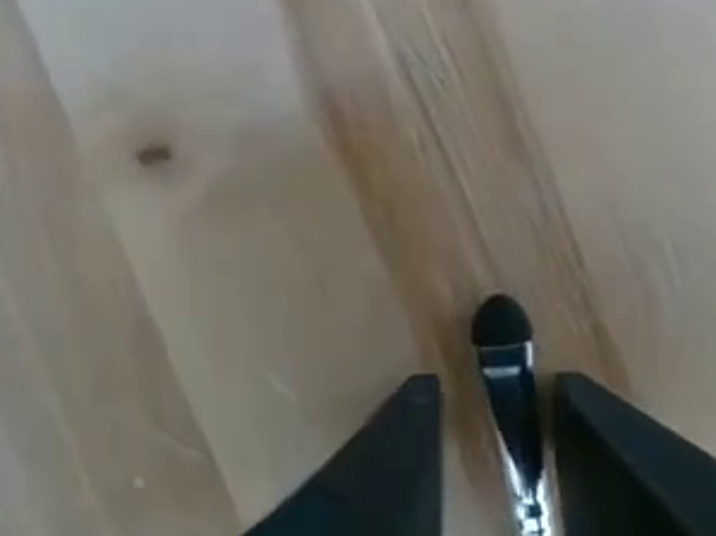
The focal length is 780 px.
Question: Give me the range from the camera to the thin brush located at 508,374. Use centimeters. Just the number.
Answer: 10.4

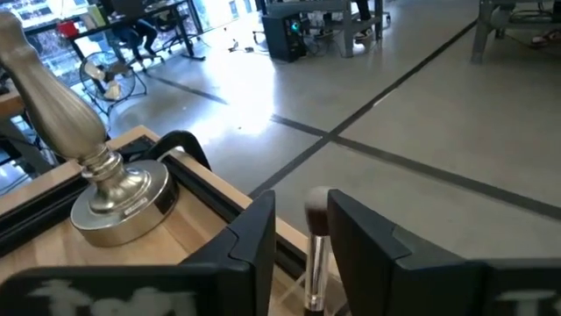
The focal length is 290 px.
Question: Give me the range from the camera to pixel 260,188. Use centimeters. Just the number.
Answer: 163.4

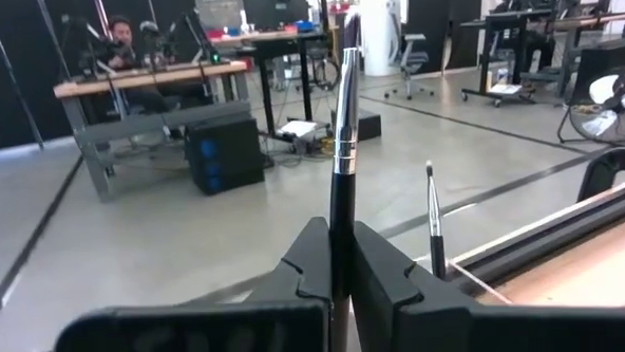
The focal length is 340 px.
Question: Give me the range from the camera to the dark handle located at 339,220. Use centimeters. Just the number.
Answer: 9.1

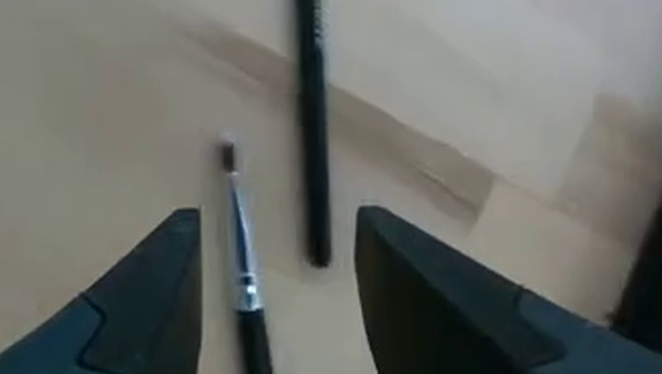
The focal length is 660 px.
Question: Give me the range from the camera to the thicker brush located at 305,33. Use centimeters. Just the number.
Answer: 14.9

